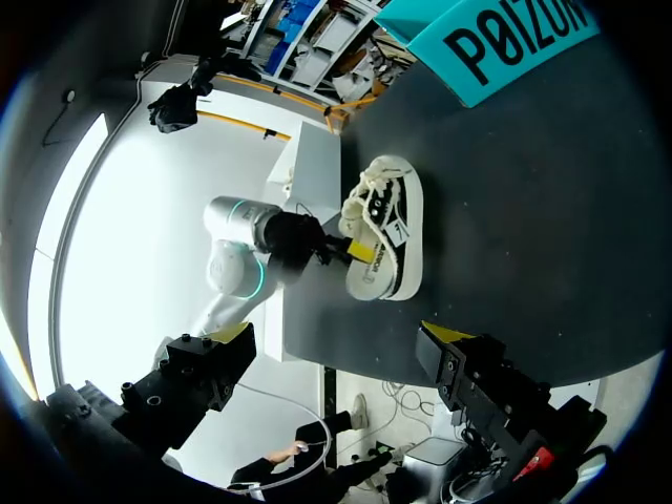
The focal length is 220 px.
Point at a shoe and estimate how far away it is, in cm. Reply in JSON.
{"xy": [386, 238], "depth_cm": 29.2}
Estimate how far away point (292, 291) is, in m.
0.760
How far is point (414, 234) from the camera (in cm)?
31.4
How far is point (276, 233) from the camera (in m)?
0.354
